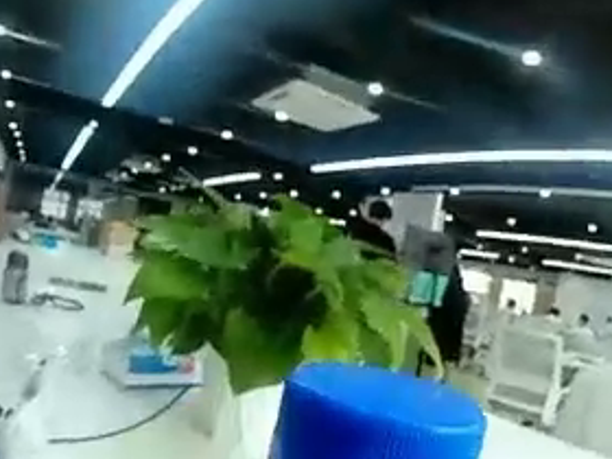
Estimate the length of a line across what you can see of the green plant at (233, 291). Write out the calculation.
Actual size ≈ 30.3 cm
Opposite edges: (141, 302), (404, 271)
Apparent size = √((404 - 141)² + (302 - 271)²) = 265 px
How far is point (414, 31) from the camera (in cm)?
278.4
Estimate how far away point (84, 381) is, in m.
0.637
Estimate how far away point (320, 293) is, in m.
0.458
